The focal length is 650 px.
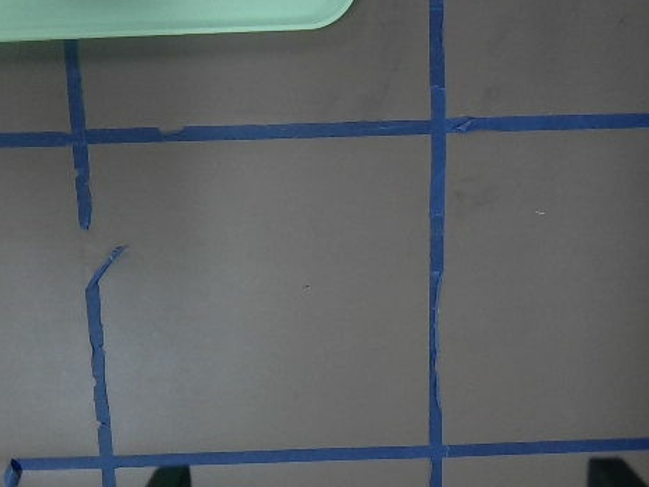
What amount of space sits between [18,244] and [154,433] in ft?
0.55

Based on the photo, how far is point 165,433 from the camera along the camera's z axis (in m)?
0.49

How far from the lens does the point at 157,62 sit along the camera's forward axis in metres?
0.44

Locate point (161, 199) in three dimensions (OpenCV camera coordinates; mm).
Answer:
(-114, -31, 455)

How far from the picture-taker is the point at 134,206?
0.46 m

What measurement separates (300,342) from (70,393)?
173 millimetres

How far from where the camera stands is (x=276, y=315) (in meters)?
0.47

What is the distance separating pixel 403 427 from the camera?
19.19 inches

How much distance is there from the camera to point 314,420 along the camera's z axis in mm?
486

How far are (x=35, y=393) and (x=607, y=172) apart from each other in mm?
443

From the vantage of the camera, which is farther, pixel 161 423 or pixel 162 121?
pixel 161 423

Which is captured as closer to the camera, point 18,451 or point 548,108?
point 548,108

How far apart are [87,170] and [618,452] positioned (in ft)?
1.46

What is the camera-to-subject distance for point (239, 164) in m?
0.45

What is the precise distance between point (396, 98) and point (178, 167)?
158 millimetres

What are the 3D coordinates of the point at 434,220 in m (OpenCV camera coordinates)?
(0.078, -0.016, 0.459)

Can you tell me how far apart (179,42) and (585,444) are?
1.365ft

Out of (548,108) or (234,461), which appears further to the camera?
(234,461)

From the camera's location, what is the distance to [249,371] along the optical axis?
0.48 meters

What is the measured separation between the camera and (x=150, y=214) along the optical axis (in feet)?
1.50

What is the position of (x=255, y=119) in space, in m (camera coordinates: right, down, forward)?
(-0.047, -0.085, 0.446)
